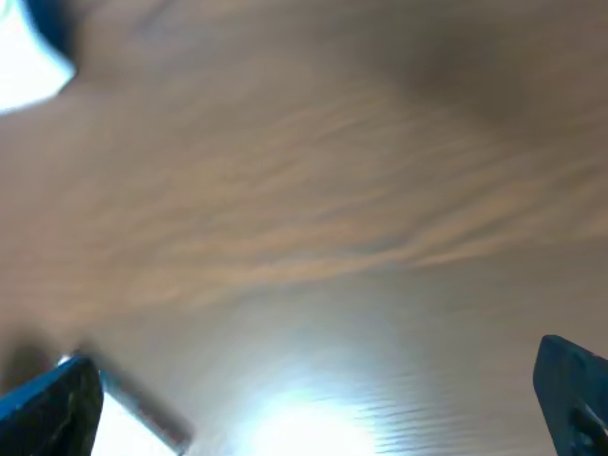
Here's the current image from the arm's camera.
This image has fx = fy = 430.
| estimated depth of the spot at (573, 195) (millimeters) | 301 |
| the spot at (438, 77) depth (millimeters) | 324 |
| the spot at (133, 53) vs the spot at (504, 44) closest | spot at (504, 44) |
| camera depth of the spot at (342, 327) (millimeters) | 325 |
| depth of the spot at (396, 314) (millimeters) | 318 |
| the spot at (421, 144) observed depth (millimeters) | 323 |
